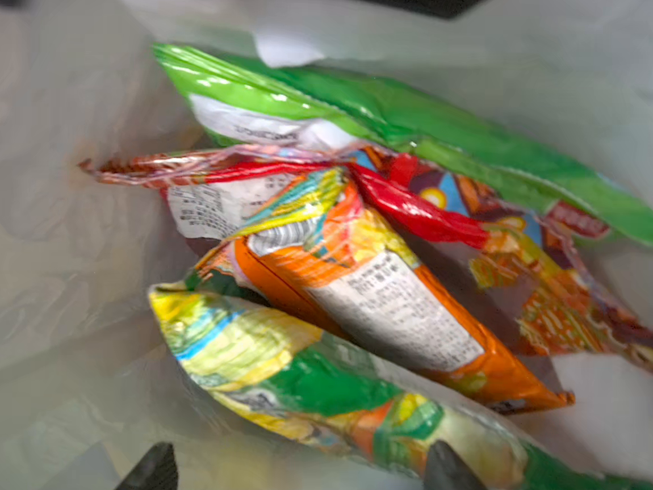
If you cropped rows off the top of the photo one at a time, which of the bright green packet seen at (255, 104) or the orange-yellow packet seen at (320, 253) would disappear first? the bright green packet
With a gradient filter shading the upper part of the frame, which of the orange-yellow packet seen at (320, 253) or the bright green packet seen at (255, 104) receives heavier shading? the bright green packet
